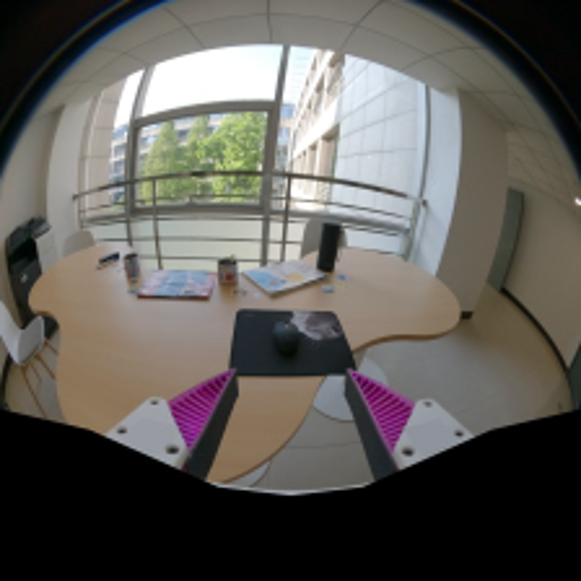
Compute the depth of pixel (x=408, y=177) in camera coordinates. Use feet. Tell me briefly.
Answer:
Depth: 7.1 ft.
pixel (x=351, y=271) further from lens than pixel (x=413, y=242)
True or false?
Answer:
False
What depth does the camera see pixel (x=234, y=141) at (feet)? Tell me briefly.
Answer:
Roughly 5.5 ft from the viewpoint.
